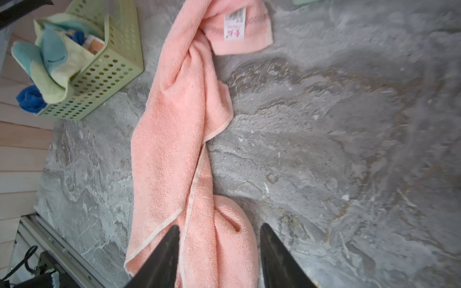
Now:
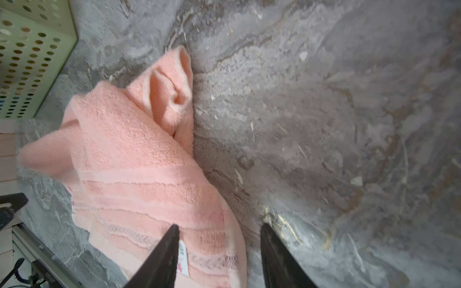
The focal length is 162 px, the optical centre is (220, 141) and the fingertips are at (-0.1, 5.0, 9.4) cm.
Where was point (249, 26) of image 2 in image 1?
[282, 93]
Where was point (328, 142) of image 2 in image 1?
[328, 171]
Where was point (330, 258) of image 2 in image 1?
[327, 249]
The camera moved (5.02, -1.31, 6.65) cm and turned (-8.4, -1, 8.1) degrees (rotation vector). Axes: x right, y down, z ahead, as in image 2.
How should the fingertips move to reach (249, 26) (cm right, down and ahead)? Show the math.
Same point in image 1: (282, 93)
Lens distortion: small
Without the rotation = (282, 93) rotated by (8.4, 1, -8.1) degrees = (280, 56)
Shift in x = 280 - 249 = 31 px
Pixels from centre = 280 - 220 = 60 px
Depth = (focal length · move right - pixels from centre · move ahead) / shift = (162 · 5.02 - 60 · 6.65) / 31 = (813.24 - 399) / 31 = 414.24 / 31 = 13.4 cm
Right of the camera ≈ 2.4 cm
Down from the camera ≈ -8.9 cm
From the fingertips = (right, down, depth) - fingertips = (2.4, -8.9, 13.4) - (-0.1, 5.0, 9.4) = (2.5, -13.9, 4.0) cm
Between the fingers? no
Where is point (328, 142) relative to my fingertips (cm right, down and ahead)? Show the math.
Same point in image 1: (328, 171)
Lens distortion: small, but non-square pixels can throw off triangulation
Estimated depth ≈ 10.9 cm
Right of the camera = (x - centre x) · depth / focal length = (328 - 220) · 10.9 / 162 = 7.3 cm
Down from the camera = (y - centre y) · depth / focal length = (142 - 141) · 10.9 / 162 = 0.1 cm
From the fingertips = (right, down, depth) - fingertips = (7.3, 0.1, 10.9) - (-0.1, 5.0, 9.4) = (7.4, -4.9, 1.5) cm
Between the fingers? no
